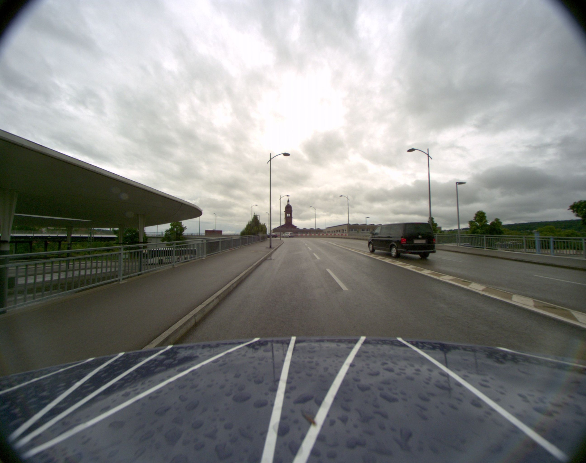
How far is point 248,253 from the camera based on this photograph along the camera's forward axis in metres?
14.4

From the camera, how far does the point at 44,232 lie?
60.4 m

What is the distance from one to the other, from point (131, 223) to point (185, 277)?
28535mm

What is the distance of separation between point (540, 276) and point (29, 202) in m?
29.2

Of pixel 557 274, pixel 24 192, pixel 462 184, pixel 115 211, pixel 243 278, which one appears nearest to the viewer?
pixel 243 278

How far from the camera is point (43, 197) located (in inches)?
478

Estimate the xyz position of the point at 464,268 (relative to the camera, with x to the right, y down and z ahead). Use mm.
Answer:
(7218, 1488, 8719)

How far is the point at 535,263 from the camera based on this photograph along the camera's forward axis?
9.70 metres

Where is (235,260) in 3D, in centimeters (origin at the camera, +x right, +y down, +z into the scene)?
(-316, 142, 1104)

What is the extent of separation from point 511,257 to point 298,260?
1172 centimetres

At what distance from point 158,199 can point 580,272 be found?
906 inches

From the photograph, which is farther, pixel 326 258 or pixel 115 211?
pixel 115 211

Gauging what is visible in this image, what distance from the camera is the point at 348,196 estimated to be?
138 feet

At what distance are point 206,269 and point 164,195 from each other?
33.5 feet

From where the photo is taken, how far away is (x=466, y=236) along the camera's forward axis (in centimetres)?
1667

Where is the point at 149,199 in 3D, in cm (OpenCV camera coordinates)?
(-1054, -252, 1494)

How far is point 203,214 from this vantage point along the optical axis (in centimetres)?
2445

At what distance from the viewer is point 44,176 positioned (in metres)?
9.33

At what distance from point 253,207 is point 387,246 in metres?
45.0

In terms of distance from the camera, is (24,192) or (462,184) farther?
(462,184)

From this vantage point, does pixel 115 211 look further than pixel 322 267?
Yes

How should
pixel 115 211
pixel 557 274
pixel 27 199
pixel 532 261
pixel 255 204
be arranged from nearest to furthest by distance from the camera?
pixel 557 274 < pixel 532 261 < pixel 27 199 < pixel 115 211 < pixel 255 204

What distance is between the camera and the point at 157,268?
7172mm
